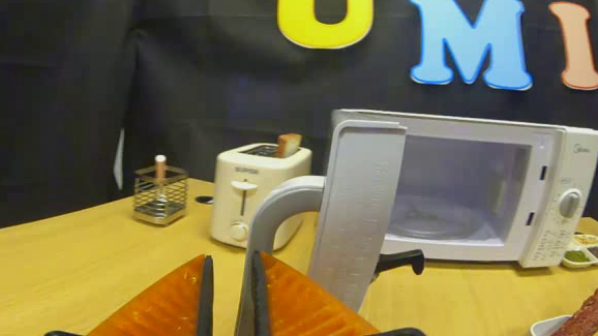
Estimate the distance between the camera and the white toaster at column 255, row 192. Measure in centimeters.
44.8
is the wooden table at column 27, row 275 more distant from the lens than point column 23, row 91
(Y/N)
N
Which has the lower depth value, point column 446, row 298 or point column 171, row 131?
point column 446, row 298
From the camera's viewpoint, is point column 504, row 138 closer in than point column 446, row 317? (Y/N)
N
